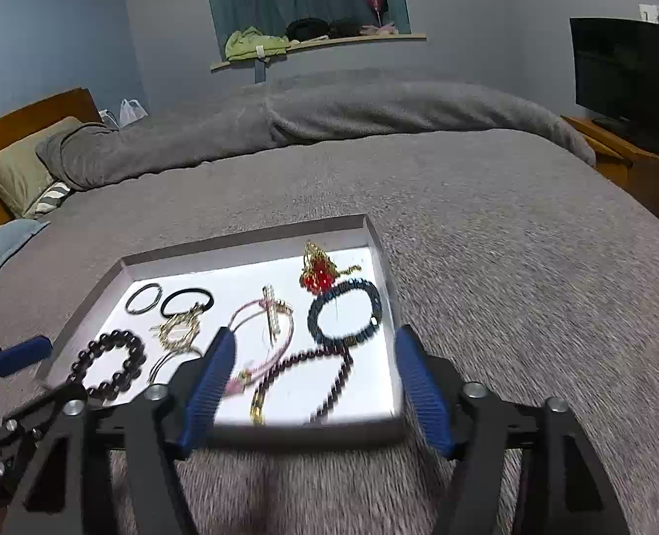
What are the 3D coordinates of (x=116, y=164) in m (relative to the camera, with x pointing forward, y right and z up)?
(0.798, -0.722, 0.348)

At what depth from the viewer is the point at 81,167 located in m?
0.834

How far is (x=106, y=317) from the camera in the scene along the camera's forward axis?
263mm

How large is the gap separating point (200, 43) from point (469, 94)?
2155mm

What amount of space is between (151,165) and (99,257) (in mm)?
482

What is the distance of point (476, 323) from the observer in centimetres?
18.9

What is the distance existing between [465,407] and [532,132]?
73.3cm

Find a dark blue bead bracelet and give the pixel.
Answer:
(346, 312)

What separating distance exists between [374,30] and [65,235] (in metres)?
2.468

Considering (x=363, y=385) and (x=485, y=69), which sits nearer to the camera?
(x=363, y=385)

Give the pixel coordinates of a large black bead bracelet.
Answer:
(113, 368)

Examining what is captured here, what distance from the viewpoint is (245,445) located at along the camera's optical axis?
0.477 feet

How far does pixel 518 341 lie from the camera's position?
0.169 meters

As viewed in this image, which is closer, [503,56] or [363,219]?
[363,219]

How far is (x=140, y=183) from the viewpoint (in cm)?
69.9

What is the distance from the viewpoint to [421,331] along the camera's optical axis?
19.6 centimetres

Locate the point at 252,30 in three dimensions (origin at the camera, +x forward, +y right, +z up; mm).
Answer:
(1903, -619, 1992)

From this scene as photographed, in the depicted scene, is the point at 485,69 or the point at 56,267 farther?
the point at 485,69

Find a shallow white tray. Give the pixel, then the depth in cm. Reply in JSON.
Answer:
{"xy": [248, 243], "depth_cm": 28.9}

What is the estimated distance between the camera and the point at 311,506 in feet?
0.388
